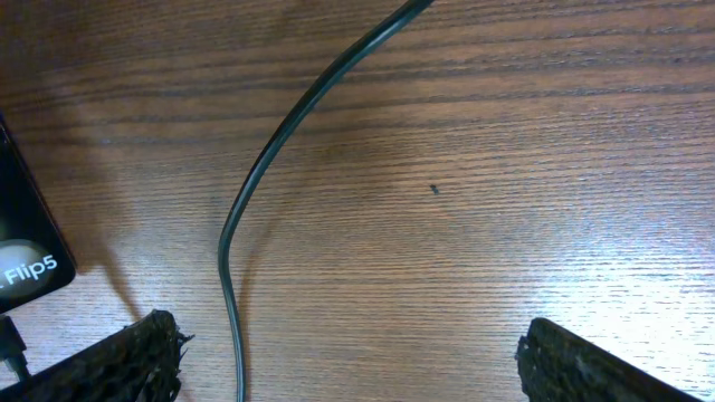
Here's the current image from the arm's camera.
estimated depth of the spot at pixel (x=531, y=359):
0.092 meters
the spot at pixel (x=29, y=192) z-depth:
0.181 meters
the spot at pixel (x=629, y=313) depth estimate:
0.151 meters
